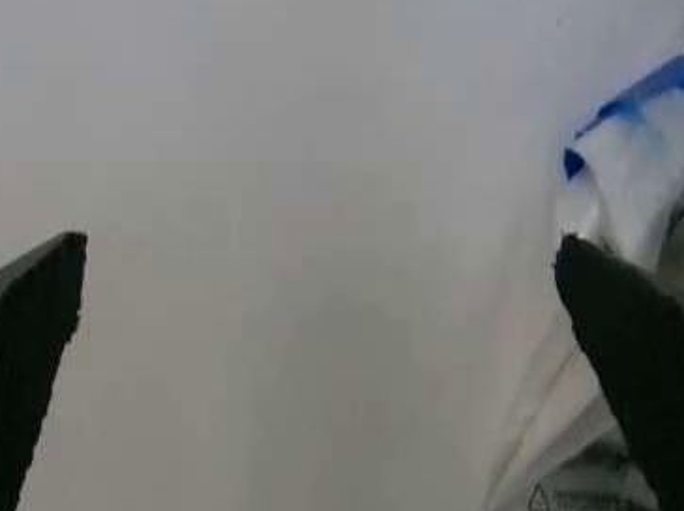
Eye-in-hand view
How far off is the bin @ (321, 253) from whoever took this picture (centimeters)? about 48.9 cm
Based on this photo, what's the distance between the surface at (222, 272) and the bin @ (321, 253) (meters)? about 0.082 m
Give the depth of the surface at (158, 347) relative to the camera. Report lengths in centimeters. about 50.4 cm
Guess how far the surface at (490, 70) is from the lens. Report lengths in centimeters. about 46.7 cm
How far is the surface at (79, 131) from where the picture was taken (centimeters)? about 47.5 cm
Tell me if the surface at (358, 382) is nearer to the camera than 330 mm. no
